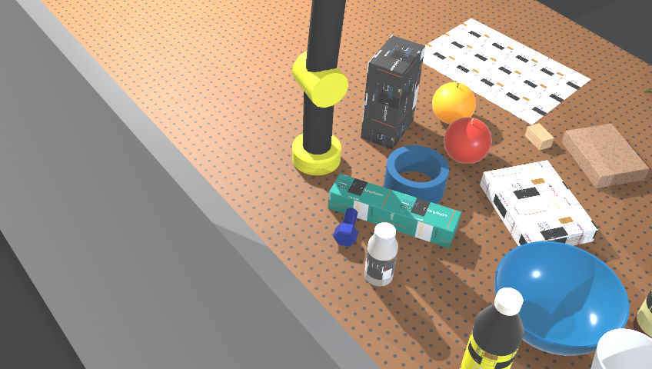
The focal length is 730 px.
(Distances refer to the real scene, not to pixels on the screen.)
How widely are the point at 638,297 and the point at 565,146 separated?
331mm

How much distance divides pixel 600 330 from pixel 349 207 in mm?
405

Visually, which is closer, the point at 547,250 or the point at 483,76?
the point at 547,250

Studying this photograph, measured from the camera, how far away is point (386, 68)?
117.7 cm

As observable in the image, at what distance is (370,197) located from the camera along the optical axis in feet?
3.75

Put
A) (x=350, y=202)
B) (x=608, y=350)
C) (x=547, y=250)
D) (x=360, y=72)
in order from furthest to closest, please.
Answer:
1. (x=360, y=72)
2. (x=350, y=202)
3. (x=547, y=250)
4. (x=608, y=350)

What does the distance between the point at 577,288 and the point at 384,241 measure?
11.65 inches

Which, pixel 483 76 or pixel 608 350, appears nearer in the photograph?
pixel 608 350

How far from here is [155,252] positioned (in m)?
0.71

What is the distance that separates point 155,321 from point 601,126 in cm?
87.0

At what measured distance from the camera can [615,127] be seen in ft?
4.44

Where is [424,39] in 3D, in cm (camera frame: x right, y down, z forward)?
(20.5, -30.3, 153.4)

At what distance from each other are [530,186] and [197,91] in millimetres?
628

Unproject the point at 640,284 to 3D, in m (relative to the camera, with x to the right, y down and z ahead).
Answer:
(0.469, 0.148, 1.092)

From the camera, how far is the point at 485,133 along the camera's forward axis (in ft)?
4.01

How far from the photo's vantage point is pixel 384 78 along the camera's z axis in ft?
3.91

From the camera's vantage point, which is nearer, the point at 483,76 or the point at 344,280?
the point at 344,280

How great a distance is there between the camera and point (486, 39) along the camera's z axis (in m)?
1.54

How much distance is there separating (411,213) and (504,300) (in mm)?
314

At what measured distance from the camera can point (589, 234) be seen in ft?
3.71

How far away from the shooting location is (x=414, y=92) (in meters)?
1.27

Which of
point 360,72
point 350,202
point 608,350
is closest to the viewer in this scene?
point 608,350

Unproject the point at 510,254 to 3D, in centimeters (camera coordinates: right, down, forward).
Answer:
(26.0, 9.8, 103.7)
